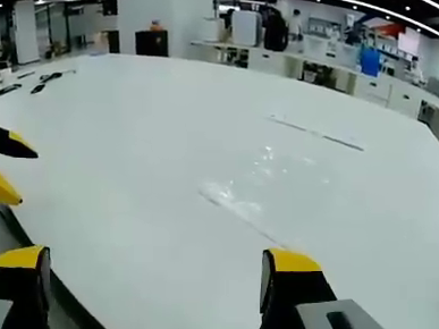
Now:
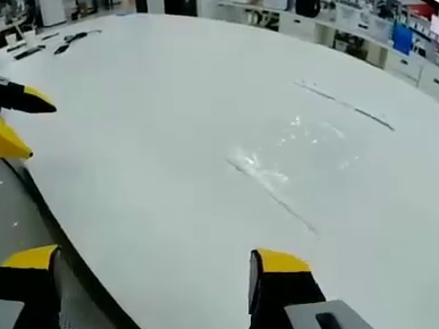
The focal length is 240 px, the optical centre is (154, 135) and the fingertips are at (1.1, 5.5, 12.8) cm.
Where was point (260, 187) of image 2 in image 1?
[236, 218]
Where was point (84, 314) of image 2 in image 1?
out of view
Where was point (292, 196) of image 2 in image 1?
[267, 223]
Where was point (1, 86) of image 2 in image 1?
out of view
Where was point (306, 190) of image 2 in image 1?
[282, 215]
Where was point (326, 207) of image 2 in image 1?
[301, 229]
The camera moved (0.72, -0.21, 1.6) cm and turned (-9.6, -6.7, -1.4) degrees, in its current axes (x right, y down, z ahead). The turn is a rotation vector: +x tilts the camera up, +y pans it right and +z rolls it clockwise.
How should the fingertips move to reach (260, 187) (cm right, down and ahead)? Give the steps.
In image 1: (236, 218)
Lens distortion: too large to triangulate
Depth ≈ 27.1 cm
Right of the camera ≈ 13.1 cm
Down from the camera ≈ 6.5 cm
Offset = (right, down, depth) - fingertips = (13.1, 6.5, 27.1) - (1.1, 5.5, 12.8) = (12.0, 1.0, 14.3) cm
Between the fingers? no
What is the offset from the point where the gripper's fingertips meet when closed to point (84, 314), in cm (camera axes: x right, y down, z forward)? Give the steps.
In image 1: out of view, so can't triangulate
Depth ≈ 15.3 cm
Right of the camera ≈ -5.9 cm
Down from the camera ≈ 15.0 cm
Offset = (right, down, depth) - fingertips = (-5.9, 15.0, 15.3) - (1.1, 5.5, 12.8) = (-7.0, 9.5, 2.5) cm
Between the fingers? no
